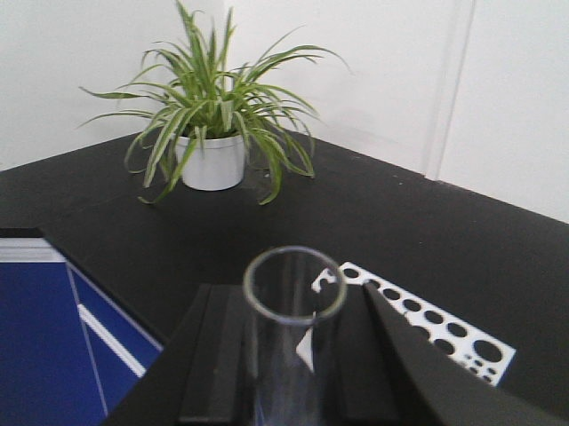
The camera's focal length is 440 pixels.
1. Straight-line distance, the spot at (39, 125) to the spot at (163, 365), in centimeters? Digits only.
111.8
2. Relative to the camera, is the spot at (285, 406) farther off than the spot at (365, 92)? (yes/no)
no
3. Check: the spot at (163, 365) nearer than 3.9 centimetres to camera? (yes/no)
no
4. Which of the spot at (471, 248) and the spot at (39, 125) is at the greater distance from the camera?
spot at (39, 125)
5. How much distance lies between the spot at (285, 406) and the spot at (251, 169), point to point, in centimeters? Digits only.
97.9
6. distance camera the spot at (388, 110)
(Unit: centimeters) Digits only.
108.0
